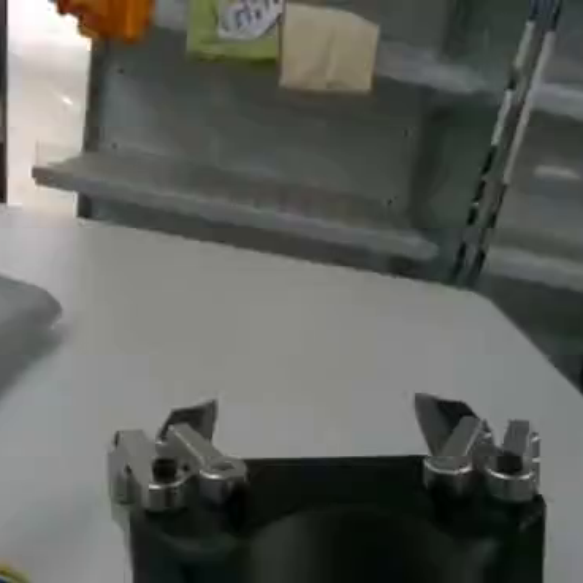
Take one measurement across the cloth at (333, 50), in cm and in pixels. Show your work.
True size ≈ 18.2 cm
Endpoints: (284, 45), (374, 55)
Size in the image = √((374 - 284)² + (55 - 45)²) = 91 px
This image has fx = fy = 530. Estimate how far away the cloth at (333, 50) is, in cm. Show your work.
Depth = focal length · true size / size in the image = 530 · 18.2 / 91 = 106.0 cm
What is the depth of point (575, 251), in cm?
150.4
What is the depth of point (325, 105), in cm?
143.6
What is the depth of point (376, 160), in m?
1.49
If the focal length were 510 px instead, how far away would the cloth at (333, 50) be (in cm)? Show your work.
Depth = focal length · true size / size in the image = 510 · 18.2 / 91 = 102.0 cm
